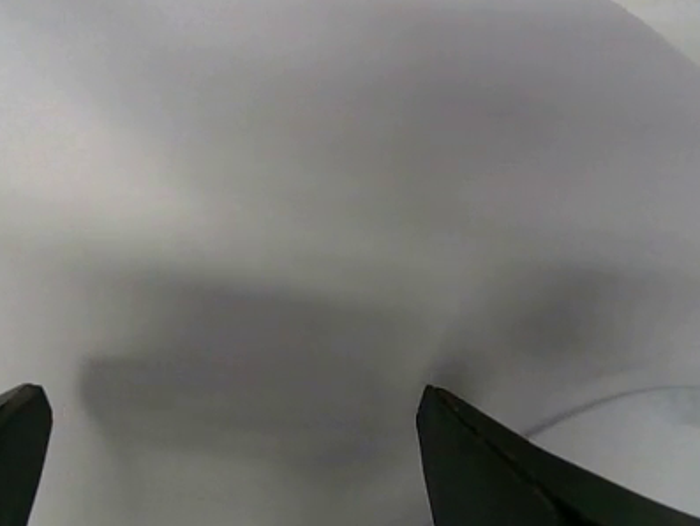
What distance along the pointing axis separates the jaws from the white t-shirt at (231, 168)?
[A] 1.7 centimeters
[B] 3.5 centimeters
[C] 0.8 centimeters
[B] 3.5 centimeters
